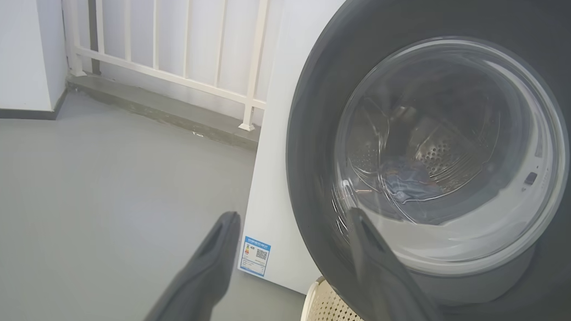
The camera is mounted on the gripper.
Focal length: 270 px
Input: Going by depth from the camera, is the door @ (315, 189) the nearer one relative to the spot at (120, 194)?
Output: Yes
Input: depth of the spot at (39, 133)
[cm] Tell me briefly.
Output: Close to 114.0 centimetres.
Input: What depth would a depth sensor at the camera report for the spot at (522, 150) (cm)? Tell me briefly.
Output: 41.2 centimetres from the camera.
